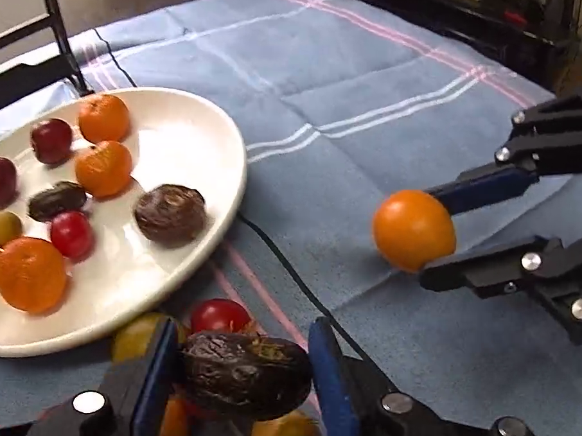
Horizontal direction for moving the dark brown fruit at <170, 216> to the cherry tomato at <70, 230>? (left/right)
left
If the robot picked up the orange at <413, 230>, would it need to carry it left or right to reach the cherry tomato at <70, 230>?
left
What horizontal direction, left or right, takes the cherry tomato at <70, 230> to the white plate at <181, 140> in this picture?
right
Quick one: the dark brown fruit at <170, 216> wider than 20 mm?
Yes.
